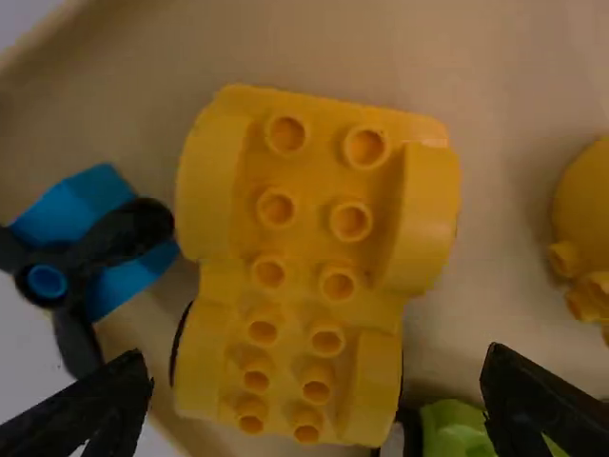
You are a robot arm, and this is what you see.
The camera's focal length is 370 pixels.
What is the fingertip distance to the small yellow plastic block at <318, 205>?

~4.3 cm.

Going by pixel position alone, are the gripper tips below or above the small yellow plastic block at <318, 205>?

Below.

